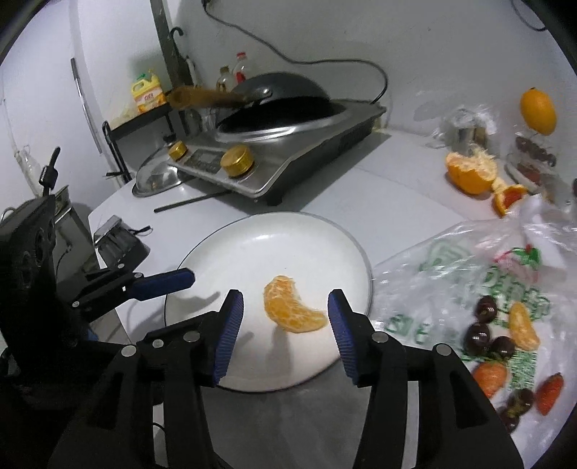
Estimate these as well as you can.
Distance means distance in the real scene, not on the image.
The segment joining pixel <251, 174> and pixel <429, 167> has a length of thirty-two centimetres.
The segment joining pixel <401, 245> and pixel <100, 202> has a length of one hundred fifty-three centimetres.
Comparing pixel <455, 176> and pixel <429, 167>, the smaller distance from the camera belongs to pixel <455, 176>.
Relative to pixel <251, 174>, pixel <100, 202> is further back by seventy-six centimetres.
